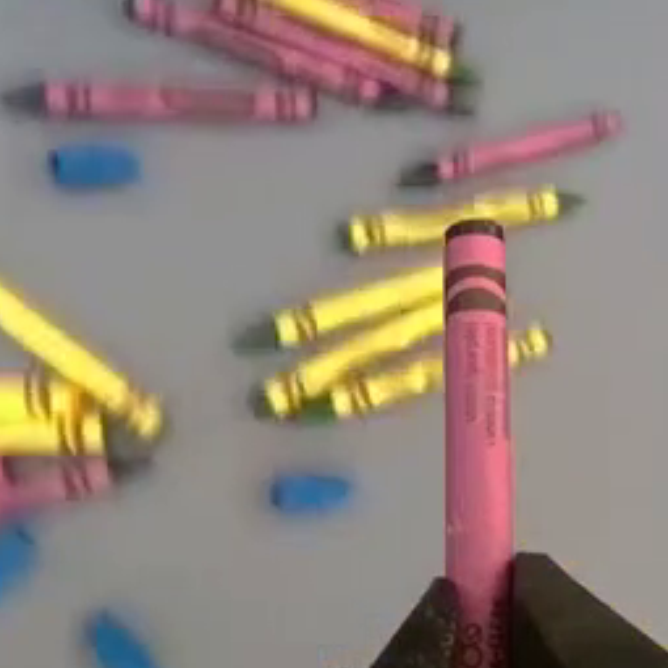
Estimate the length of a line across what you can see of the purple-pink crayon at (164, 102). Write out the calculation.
Real span ≈ 9.0 cm
Edges: (3, 100), (315, 104)
Span in pixels = √((315 − 3)² + (104 − 100)²) = 312 px
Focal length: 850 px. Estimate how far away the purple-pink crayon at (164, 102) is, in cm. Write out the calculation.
Depth = focal length × real span ÷ span in pixels = 850 × 9.0 ÷ 312 = 24.5 cm
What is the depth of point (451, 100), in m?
0.279
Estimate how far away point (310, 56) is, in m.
0.261
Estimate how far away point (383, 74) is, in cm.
26.8
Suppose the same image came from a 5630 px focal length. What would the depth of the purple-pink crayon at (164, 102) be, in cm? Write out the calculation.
Depth = focal length × real span ÷ span in pixels = 5630 × 9.0 ÷ 312 = 162.4 cm
